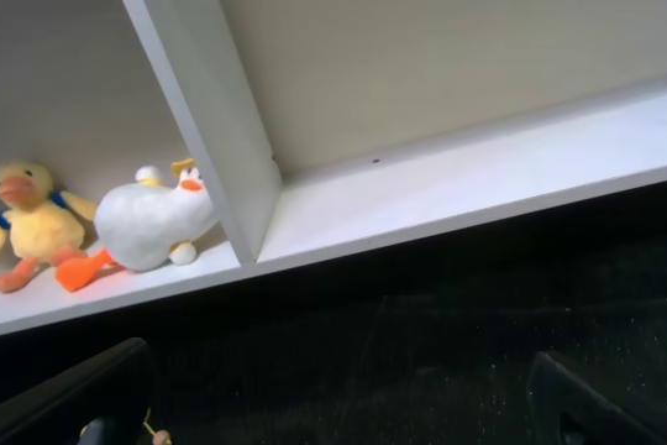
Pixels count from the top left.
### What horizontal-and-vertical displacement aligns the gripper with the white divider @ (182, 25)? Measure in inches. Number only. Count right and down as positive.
-4.9, -2.5

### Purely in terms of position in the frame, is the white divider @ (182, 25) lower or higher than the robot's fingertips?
higher

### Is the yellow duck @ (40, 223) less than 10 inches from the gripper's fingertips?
no

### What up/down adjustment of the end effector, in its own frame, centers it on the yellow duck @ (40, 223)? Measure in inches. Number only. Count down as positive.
4.7

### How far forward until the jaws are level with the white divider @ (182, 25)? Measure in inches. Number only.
9.9

